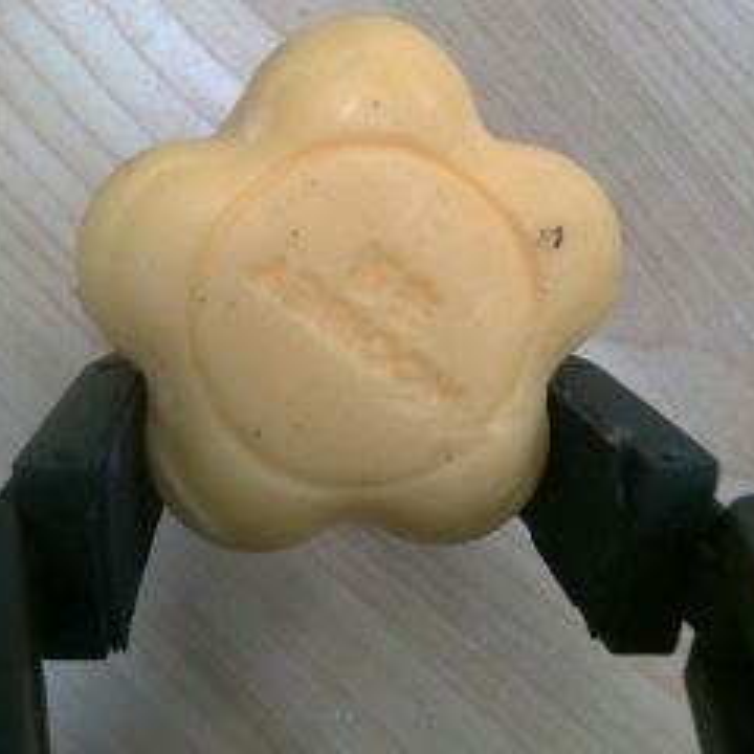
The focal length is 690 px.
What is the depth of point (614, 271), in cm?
7.3
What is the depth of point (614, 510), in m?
0.071
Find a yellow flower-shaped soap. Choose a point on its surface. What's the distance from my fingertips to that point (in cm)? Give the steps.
Where the fingertips would meet: pixel (351, 416), depth ≈ 11.2 cm
Yellow flower-shaped soap: pixel (347, 284), depth ≈ 6.6 cm
Forward = object depth − fingertip depth = 6.6 − 11.2 = -4.6 cm
Right of the fingertips ≈ -0.4 cm
Down from the fingertips ≈ -1.5 cm
Straight-line distance = √(forward² + right² + down²) = √((-4.6)² + (-0.4)² + (-1.5)²) = 4.9 cm
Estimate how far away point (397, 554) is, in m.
0.129
